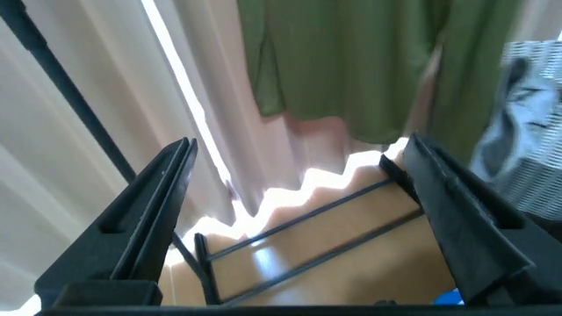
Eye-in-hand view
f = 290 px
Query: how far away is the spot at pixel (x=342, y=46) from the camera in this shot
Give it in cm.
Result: 56.4 cm from the camera.
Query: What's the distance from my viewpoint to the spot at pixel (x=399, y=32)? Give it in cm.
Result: Close to 48.8 cm.
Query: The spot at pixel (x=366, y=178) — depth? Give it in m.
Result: Maybe 1.083 m.
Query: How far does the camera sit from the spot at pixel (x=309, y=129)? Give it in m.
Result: The camera is 0.915 m from the spot at pixel (x=309, y=129).
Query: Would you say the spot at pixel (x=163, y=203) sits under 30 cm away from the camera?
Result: Yes.
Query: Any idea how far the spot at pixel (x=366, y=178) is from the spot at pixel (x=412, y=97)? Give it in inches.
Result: Straight line: 22.3 in.
